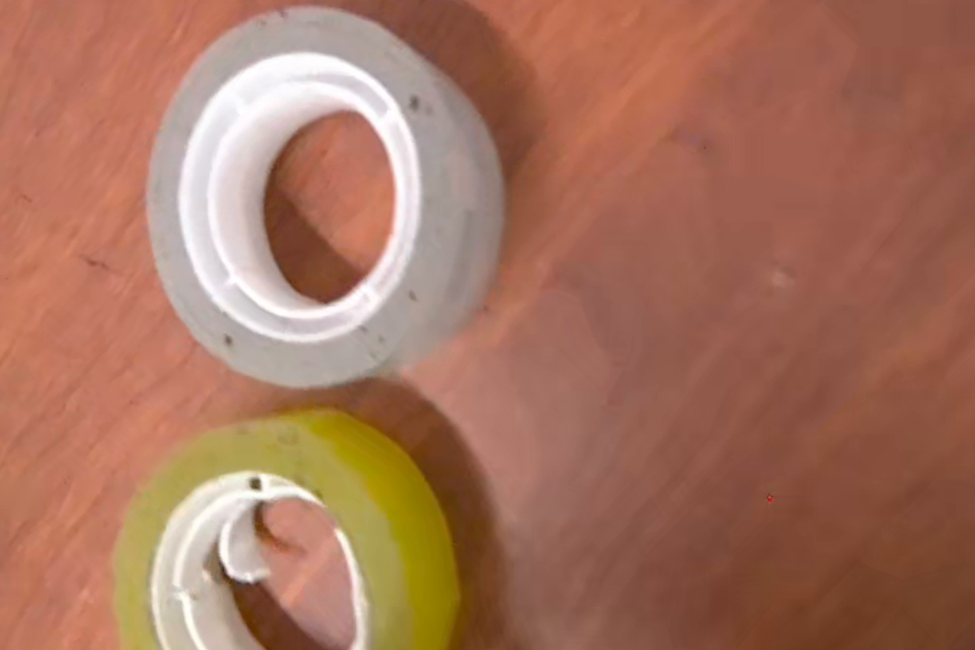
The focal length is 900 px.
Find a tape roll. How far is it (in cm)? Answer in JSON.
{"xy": [306, 63], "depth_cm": 11.8}
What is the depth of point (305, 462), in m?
0.120
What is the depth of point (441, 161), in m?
0.114
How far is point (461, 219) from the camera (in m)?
0.115
